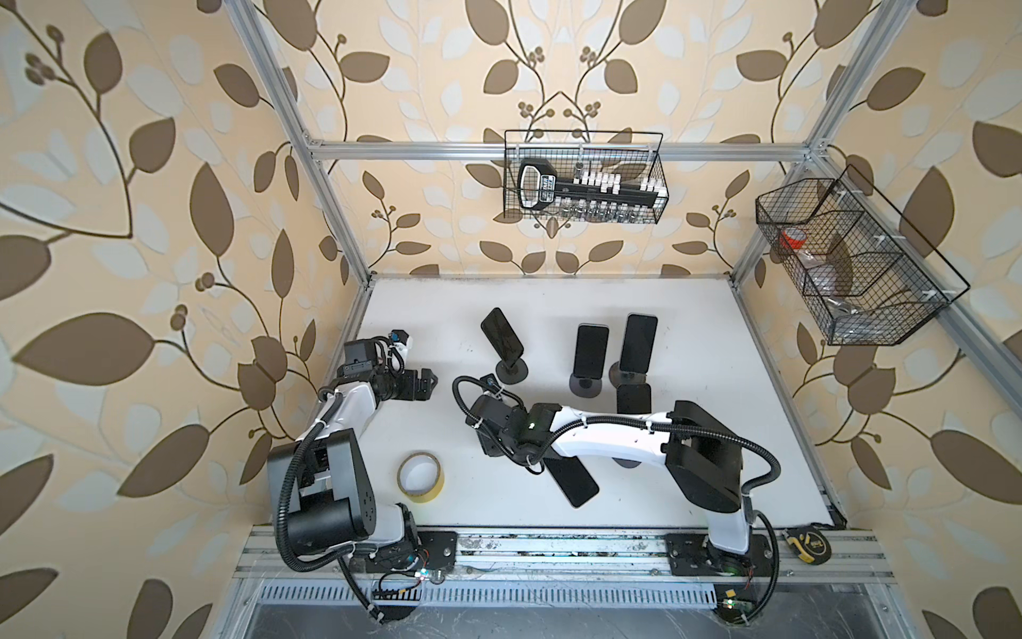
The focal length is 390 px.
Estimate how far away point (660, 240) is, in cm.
116.2
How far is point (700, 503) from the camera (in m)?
0.51
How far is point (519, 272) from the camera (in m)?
1.26
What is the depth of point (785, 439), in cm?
90.8
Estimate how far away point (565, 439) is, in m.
0.56
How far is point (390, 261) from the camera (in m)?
1.23
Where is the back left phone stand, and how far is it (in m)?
(513, 375), 1.017 m
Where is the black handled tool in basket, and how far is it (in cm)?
(540, 187), 85.8 cm
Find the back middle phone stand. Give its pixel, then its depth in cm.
(586, 387), 98.8 cm
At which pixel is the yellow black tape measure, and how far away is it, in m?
(812, 547), 0.737 m
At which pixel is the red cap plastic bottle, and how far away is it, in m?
(790, 236), 0.884 m
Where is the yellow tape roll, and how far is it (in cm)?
(429, 496), 82.2 cm
